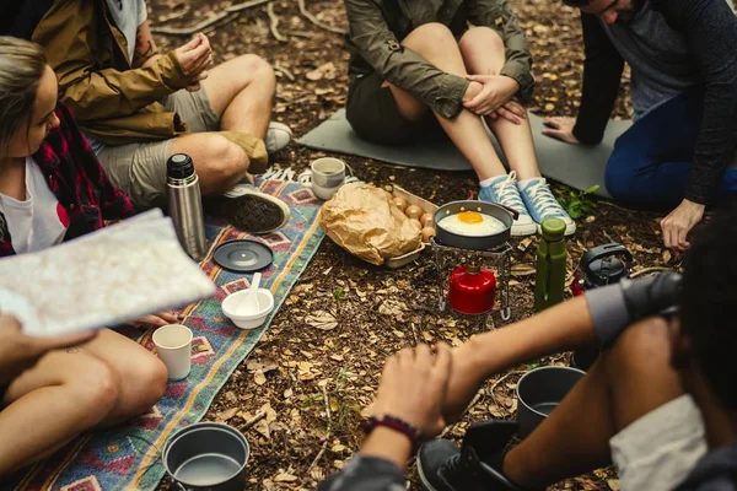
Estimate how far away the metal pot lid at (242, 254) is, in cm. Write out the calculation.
Opposite edges: (212, 256), (273, 256)
Physical span across the line of sight ≈ 27.1 cm
Span in the image = 273 − 212 = 61 px
Focal length ≈ 840 px
Distance = focal length × physical span / span in the image = 840 × 27.1 / 61 = 373.2 cm
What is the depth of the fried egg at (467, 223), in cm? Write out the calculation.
Opposite edges: (436, 223), (504, 224)
Physical span across the line of sight ≈ 27.5 cm
Span in the image = √((504 − 436)² + (224 − 223)²) = 68 px
Distance = focal length × physical span / span in the image = 840 × 27.5 / 68 = 339.7 cm
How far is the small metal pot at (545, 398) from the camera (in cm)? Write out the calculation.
Opposite edges: (579, 369), (519, 436)
Physical span across the line of sight ≈ 29.4 cm
Span in the image = √((579 − 519)² + (436 − 369)²) = 90 px
Distance = focal length × physical span / span in the image = 840 × 29.4 / 90 = 274.4 cm
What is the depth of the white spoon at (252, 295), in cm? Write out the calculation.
Opposite edges: (261, 273), (239, 315)
Physical span across the line of sight ≈ 18.9 cm
Span in the image = √((261 − 239)² + (315 − 273)²) = 47 px
Distance = focal length × physical span / span in the image = 840 × 18.9 / 47 = 337.8 cm
